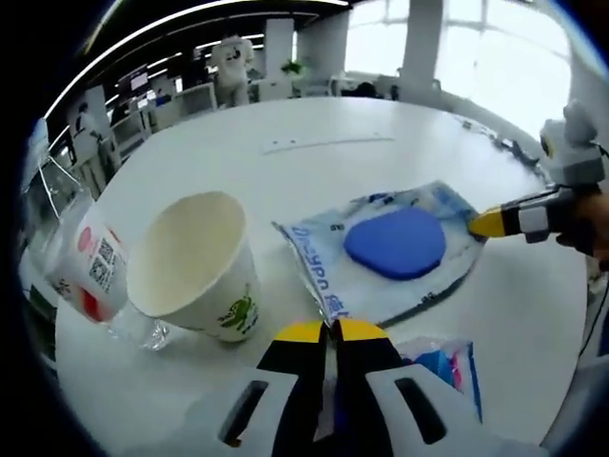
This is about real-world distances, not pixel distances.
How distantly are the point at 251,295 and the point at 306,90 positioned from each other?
10.760 feet

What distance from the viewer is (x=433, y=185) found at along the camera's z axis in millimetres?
237

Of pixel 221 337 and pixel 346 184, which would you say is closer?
pixel 221 337

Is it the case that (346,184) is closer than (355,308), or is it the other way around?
(355,308)

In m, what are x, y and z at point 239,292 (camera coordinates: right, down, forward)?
(-0.040, 0.027, 0.085)

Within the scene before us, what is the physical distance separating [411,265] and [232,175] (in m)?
0.26

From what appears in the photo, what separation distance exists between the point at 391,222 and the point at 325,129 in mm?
322

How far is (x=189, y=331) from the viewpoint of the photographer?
117 mm

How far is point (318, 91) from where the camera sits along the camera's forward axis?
256.7 cm

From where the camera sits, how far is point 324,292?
0.446 feet

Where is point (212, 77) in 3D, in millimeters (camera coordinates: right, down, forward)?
(-1310, -1824, 1539)

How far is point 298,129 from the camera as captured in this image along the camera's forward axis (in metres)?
0.41

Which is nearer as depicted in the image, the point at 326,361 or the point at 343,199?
the point at 326,361

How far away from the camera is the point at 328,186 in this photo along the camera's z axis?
0.25 meters

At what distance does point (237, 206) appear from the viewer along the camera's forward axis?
93mm

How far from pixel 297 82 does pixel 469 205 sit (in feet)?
10.42

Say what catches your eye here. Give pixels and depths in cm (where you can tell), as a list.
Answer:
- white paper cup (195, 267)
- white table (324, 181): 25.7 cm
- clear plastic bottle (90, 267)

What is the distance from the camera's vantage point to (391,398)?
4.4 cm
